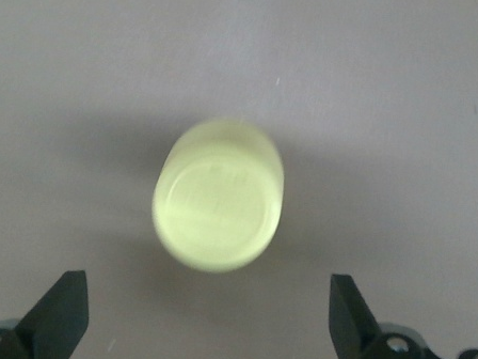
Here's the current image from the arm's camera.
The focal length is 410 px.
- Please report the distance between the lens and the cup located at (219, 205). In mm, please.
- 175 mm.
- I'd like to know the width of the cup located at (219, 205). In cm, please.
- 5.5 cm.
